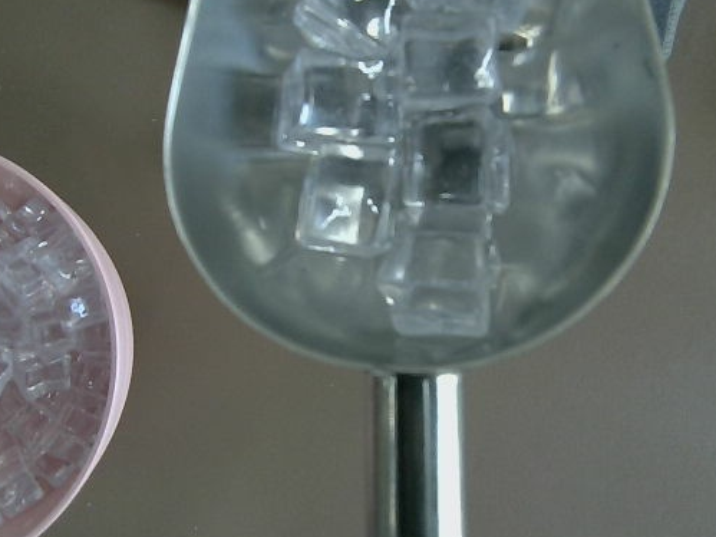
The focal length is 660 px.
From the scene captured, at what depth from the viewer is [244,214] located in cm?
13.1

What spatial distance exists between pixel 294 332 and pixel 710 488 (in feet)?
1.127

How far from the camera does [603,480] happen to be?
37.5 cm

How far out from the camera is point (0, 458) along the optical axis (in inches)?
13.13

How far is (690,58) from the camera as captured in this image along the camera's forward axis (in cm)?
37.8

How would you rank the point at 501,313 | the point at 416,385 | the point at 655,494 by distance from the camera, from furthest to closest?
the point at 655,494, the point at 501,313, the point at 416,385

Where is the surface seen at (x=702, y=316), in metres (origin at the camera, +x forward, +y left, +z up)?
(0.376, -0.194, -0.027)

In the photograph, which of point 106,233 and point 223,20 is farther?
point 106,233

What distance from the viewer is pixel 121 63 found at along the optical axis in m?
0.389

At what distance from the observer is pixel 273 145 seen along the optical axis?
0.140 meters

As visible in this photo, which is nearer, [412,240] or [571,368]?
[412,240]

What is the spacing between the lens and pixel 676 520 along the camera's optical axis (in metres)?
0.374

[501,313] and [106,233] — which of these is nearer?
[501,313]

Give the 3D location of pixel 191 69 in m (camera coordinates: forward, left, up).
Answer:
(0.136, 0.034, 0.041)

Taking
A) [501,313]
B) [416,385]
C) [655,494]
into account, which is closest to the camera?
[416,385]

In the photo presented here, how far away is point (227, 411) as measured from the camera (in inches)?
15.02

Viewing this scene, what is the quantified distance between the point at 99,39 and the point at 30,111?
0.194ft

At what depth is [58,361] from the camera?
1.095 feet

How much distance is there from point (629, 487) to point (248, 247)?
1.071 ft

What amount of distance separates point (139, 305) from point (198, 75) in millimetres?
274

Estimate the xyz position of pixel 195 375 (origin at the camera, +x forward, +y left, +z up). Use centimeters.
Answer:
(38.3, 9.4, -6.2)

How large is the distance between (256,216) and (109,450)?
0.994 ft

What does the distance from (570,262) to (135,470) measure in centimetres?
32.0
